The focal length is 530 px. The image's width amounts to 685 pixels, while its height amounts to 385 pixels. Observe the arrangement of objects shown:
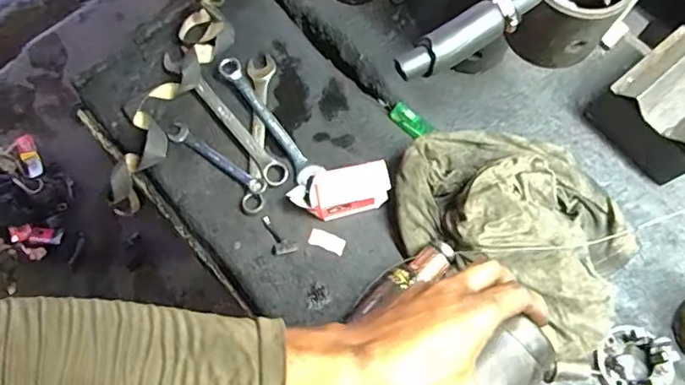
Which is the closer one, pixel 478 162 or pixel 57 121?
pixel 478 162

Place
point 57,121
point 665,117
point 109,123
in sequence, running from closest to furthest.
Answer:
point 665,117 < point 109,123 < point 57,121

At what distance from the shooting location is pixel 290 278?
1.966 feet

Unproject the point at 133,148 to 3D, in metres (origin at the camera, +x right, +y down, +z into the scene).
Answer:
(-0.257, -0.054, 0.648)

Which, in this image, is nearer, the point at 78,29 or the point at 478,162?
the point at 478,162

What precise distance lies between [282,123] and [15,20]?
6.430ft

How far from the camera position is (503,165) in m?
0.543

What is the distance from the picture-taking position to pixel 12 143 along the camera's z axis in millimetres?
1580

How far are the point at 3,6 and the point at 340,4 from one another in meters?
2.050

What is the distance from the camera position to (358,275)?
597mm

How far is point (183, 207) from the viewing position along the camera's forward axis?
0.622 meters

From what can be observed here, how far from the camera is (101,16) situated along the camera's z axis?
5.585 ft

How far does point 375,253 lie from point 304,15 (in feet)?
1.107

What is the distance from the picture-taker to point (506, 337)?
37.7cm

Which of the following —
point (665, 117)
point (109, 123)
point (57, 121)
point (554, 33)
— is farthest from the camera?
point (57, 121)

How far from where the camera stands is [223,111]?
0.649 metres

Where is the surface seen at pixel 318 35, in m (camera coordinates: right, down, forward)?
(-0.032, -0.211, 0.707)

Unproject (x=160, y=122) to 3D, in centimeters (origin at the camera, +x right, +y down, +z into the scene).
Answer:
(-23.0, -8.8, 66.7)

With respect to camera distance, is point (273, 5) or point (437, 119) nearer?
point (437, 119)

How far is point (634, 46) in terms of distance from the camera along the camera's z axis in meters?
0.652

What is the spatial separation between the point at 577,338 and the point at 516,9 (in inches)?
12.08

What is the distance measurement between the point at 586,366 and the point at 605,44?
390 millimetres
